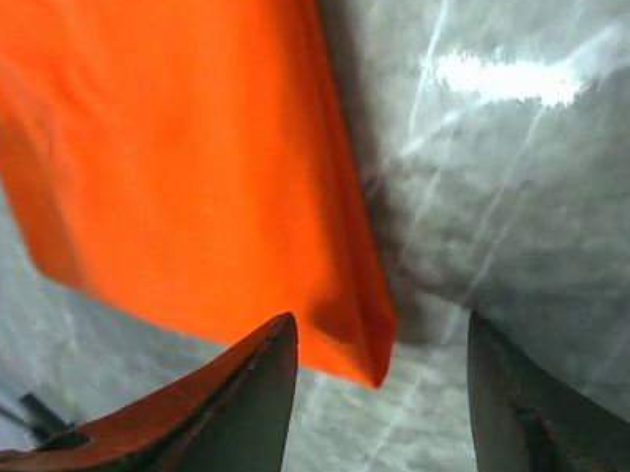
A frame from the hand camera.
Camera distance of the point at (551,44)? Approx. 10.2 cm.
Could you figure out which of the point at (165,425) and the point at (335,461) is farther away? The point at (335,461).
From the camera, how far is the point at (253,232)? Approx. 16.4 cm.
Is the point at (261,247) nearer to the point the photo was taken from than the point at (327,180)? Nope.
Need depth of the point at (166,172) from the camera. Approx. 18.4 cm.
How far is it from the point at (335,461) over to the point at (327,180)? Approx. 13.2 cm.
